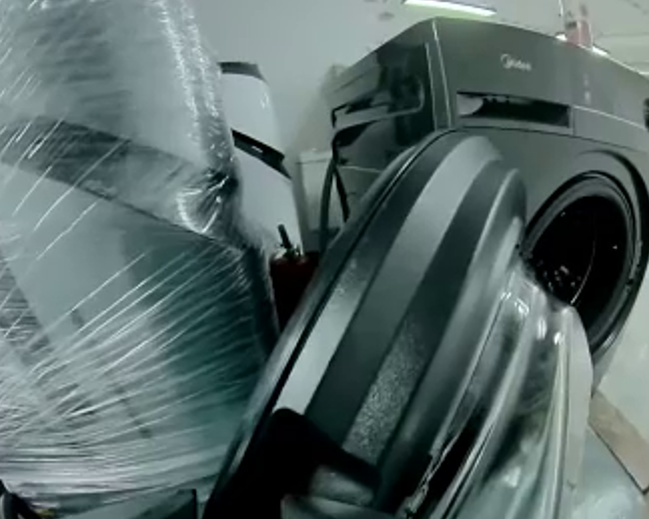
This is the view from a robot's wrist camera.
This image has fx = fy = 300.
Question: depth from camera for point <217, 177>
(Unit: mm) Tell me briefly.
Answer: The range from the camera to point <217, 177> is 373 mm.

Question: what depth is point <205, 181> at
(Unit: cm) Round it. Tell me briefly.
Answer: The range from the camera to point <205, 181> is 36 cm.

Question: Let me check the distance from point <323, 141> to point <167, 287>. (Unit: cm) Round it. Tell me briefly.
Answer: Point <323, 141> and point <167, 287> sit about 158 cm from each other.

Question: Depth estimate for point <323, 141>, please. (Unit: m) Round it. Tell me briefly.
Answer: Point <323, 141> lies at roughly 1.73 m from the camera.

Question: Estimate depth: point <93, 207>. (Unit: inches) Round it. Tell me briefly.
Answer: The distance from the camera to point <93, 207> is 10 in.

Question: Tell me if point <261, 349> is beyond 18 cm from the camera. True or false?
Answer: True.

